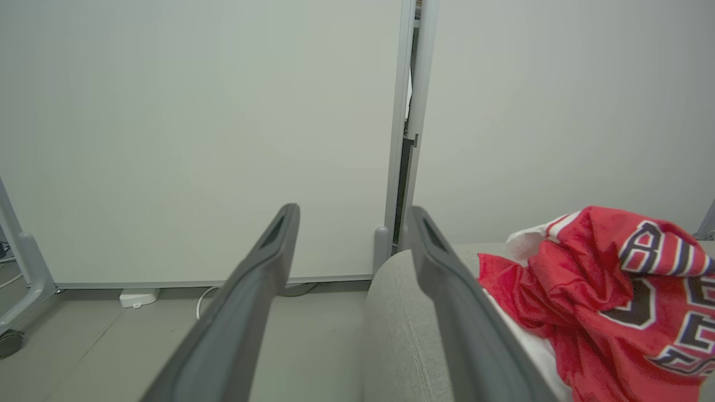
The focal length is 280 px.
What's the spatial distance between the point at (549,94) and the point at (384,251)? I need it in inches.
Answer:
Roughly 23.0 inches
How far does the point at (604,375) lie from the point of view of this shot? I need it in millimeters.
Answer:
Roughly 188 millimeters
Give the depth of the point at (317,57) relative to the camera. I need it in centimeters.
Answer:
Roughly 58.5 centimeters
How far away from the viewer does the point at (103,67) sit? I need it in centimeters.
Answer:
Roughly 54.7 centimeters
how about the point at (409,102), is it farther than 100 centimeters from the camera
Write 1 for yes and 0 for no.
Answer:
0
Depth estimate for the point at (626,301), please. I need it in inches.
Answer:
Roughly 8.1 inches
